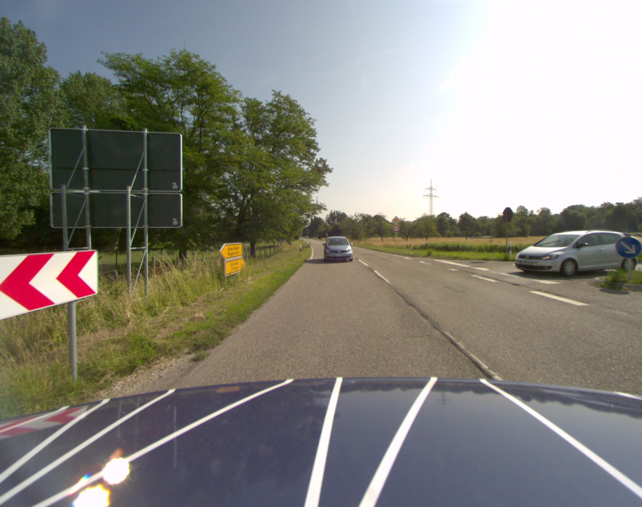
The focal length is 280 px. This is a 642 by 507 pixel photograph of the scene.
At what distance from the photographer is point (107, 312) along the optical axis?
16.6 feet

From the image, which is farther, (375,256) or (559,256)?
(375,256)

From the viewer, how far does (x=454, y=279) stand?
387 inches

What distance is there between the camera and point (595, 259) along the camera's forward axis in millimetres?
8900

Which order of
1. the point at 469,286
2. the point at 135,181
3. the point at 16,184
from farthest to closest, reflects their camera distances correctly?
the point at 16,184
the point at 469,286
the point at 135,181

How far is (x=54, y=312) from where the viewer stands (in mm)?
3059

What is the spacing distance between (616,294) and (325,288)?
7.85 m

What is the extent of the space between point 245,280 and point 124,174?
5852 millimetres

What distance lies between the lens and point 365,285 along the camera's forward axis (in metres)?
9.42

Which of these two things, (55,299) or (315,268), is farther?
(315,268)

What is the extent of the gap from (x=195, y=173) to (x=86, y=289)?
87.6ft

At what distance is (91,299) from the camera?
11.6ft

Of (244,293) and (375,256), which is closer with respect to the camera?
(244,293)

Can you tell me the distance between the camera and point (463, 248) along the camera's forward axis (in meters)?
20.0

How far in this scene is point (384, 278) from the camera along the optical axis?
1073 centimetres

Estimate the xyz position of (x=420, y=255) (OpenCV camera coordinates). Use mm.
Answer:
(7331, 115, 19922)

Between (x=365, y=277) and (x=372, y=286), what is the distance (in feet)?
6.60

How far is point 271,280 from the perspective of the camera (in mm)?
10791

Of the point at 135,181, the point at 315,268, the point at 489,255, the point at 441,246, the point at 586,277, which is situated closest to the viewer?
the point at 135,181

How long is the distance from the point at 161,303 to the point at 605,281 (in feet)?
42.4

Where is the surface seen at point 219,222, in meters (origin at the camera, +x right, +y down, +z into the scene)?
(-9.09, -2.92, 26.04)

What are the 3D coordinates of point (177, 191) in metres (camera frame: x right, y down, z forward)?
(-2.90, -1.27, 5.86)

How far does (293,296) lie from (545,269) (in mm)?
8438
